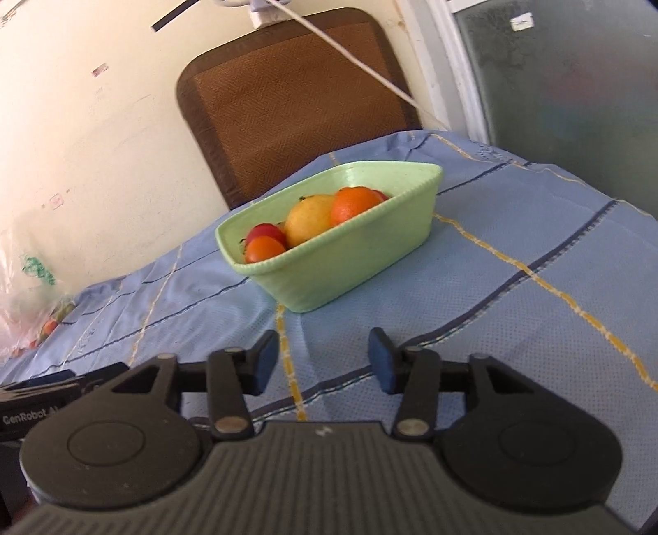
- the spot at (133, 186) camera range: 0.463 m.
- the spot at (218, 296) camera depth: 0.283 m.
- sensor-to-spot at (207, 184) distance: 0.496 m.
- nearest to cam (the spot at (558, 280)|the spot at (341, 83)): The spot at (558, 280).
